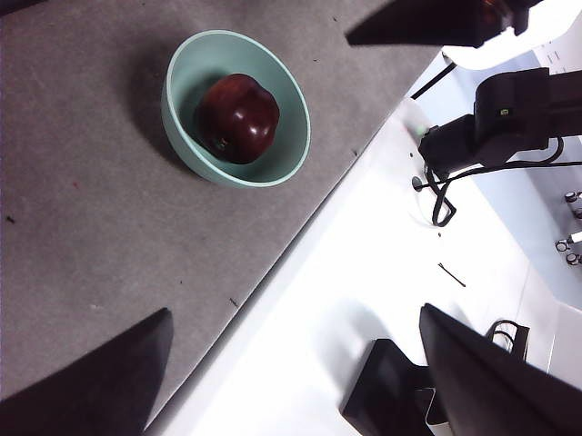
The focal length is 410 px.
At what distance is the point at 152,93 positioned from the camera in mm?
324

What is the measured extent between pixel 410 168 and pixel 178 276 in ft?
1.064

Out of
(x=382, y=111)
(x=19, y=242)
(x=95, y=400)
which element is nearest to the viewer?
(x=95, y=400)

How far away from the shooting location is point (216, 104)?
0.304 meters

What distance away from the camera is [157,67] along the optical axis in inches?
13.05

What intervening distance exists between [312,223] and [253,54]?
15.9 centimetres

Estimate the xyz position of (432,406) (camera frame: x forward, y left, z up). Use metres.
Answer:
(0.372, -0.121, -0.169)

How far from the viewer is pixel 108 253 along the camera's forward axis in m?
0.278

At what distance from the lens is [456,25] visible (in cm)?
26.9

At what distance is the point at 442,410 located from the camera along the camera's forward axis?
36.4cm

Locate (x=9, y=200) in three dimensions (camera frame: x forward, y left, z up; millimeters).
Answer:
(250, 174, 11)

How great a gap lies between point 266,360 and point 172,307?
0.090m

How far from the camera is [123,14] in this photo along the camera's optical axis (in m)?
0.321

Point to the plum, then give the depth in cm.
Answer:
[238,119], 30.7 cm

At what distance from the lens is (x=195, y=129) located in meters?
0.330

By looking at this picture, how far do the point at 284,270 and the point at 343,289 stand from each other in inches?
2.81

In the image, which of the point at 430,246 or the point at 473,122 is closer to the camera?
the point at 473,122

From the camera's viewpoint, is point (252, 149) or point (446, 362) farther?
point (252, 149)
